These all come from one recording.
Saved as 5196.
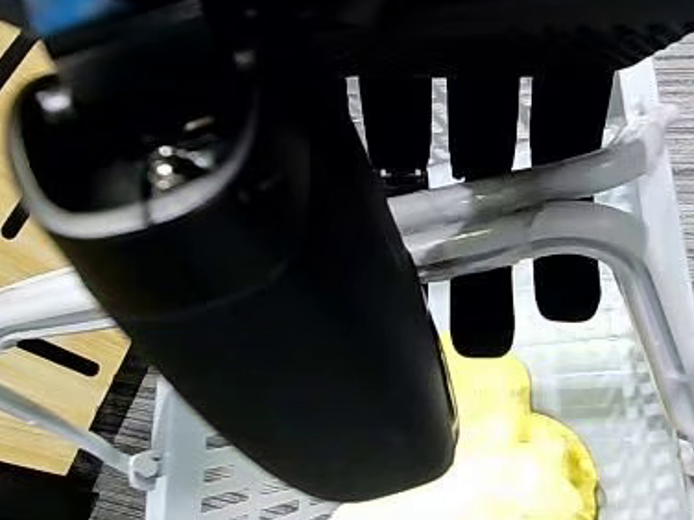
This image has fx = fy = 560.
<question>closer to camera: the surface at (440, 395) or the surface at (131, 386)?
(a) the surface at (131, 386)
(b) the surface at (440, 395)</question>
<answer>b</answer>
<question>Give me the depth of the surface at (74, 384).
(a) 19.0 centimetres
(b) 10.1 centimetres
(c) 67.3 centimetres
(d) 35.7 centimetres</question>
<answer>c</answer>
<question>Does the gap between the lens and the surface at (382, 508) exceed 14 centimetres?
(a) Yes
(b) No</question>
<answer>a</answer>
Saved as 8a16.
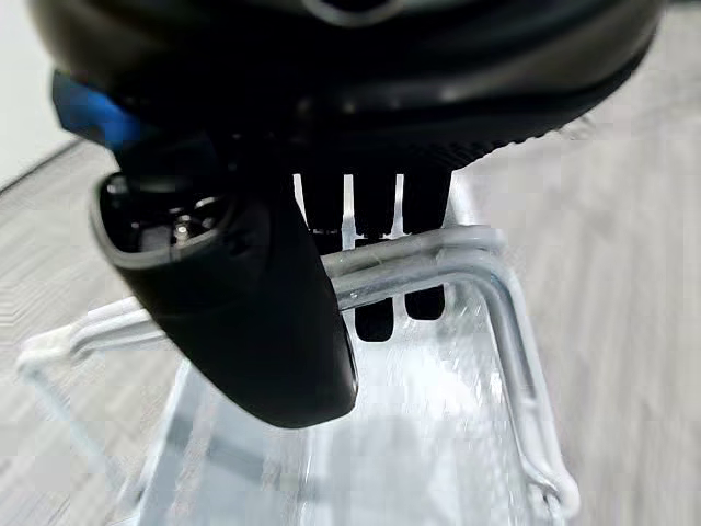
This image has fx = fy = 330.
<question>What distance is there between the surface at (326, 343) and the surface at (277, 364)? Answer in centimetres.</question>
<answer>1.3 centimetres.</answer>
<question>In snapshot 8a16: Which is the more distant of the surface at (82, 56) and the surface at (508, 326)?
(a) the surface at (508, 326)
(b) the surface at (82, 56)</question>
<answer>a</answer>
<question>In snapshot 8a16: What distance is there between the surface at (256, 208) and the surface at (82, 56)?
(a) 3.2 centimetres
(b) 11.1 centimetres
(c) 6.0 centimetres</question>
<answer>a</answer>
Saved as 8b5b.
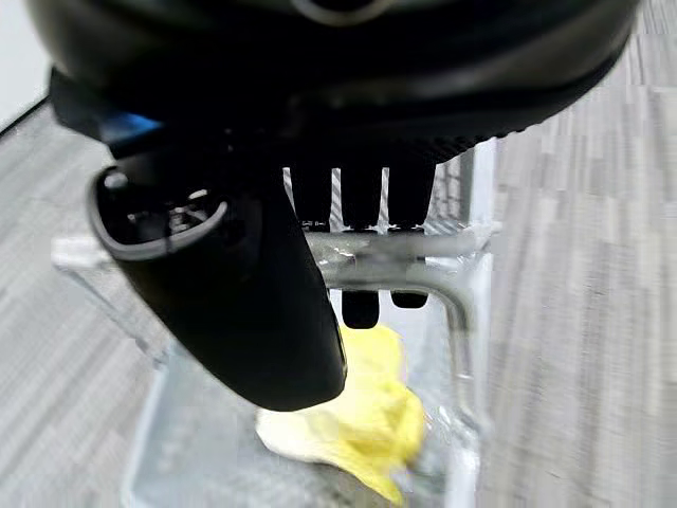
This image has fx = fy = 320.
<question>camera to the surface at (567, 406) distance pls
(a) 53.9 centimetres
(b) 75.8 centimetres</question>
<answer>a</answer>
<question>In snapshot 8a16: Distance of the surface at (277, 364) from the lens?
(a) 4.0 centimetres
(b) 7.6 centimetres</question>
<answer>b</answer>
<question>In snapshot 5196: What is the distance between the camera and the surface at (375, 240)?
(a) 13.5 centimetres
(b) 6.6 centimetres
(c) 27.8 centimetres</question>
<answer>b</answer>
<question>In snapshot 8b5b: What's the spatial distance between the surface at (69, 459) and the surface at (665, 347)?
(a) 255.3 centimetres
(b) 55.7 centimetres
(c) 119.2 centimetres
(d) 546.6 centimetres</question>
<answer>c</answer>
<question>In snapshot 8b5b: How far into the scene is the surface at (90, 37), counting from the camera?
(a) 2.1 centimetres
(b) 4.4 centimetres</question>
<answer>b</answer>
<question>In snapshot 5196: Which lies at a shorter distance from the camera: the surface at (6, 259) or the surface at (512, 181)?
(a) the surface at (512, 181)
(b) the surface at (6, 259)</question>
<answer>a</answer>
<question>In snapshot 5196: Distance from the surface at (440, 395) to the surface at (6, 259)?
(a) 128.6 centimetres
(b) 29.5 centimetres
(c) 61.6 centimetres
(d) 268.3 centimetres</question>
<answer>c</answer>
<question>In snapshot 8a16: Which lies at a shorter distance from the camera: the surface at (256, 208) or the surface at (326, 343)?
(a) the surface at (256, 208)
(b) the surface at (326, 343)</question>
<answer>a</answer>
